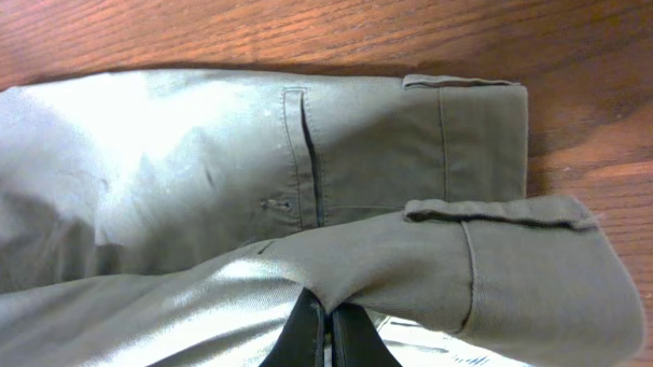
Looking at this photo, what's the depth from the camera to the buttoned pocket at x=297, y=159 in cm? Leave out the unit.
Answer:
22.6
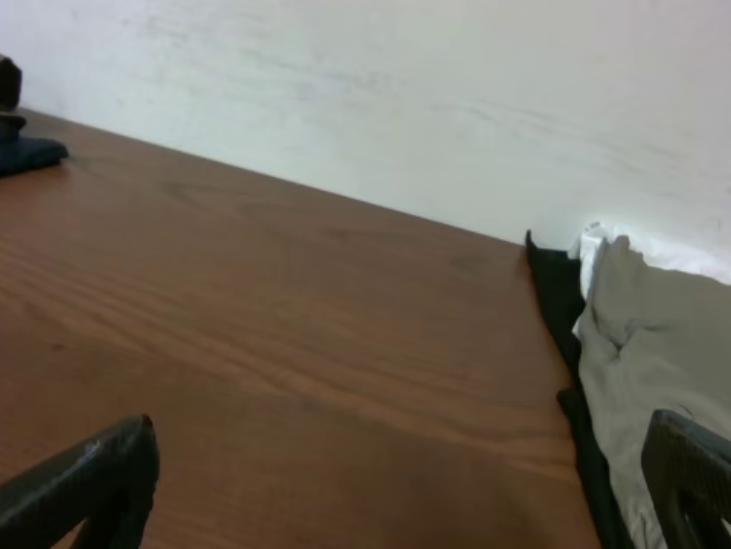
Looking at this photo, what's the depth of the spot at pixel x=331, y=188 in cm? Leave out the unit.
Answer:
64.3
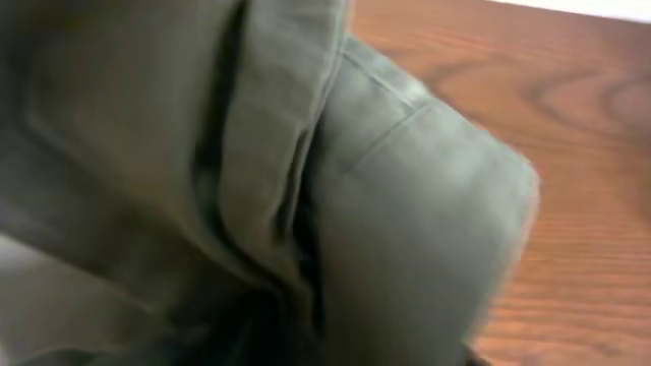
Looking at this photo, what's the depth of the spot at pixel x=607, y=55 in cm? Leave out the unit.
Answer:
36.3
